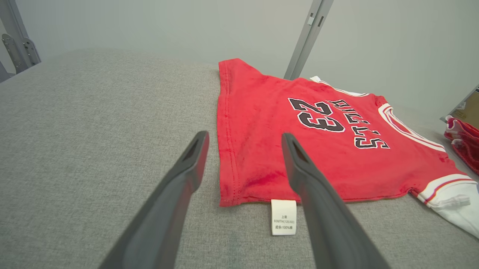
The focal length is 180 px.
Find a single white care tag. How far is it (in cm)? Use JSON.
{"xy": [283, 216], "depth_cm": 16.9}
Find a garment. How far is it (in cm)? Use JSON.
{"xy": [258, 127], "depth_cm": 24.6}
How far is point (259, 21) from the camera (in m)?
0.629
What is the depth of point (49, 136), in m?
0.182
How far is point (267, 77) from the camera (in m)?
0.385
